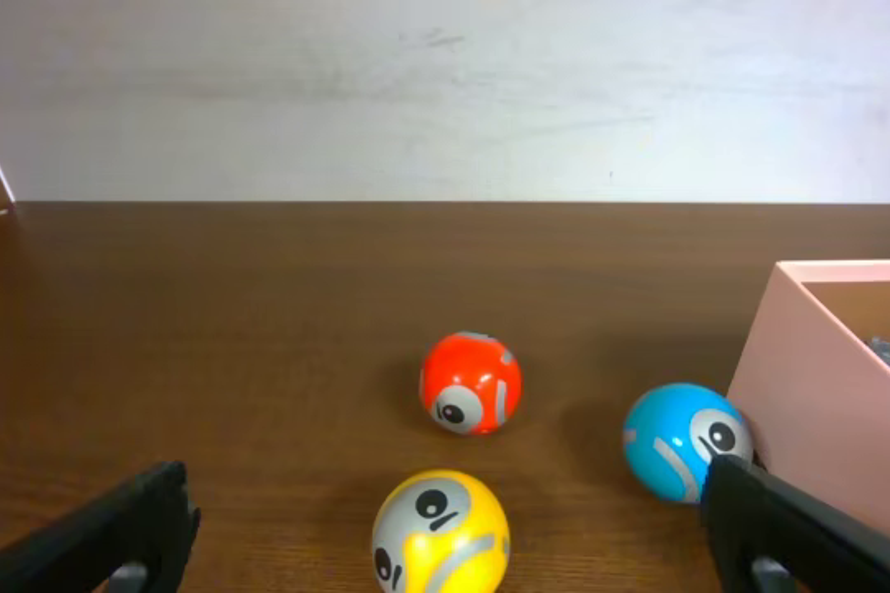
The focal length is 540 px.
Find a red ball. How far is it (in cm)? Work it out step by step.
Position in the image: (472, 371)
Edges: (470, 333), (470, 434)
Size in the image = 434 - 333 = 101 px
True size: about 5.6 cm
Depth = focal length * true size / size in the image = 540 * 5.6 / 101 = 29.9 cm
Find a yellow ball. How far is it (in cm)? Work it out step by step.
Position in the image: (442, 529)
Edges: (373, 531), (508, 531)
Size in the image = 508 - 373 = 135 px
True size: about 5.4 cm
Depth = focal length * true size / size in the image = 540 * 5.4 / 135 = 21.6 cm
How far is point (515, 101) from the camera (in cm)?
55.8
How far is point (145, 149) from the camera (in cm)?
60.3
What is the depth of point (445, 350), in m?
0.302
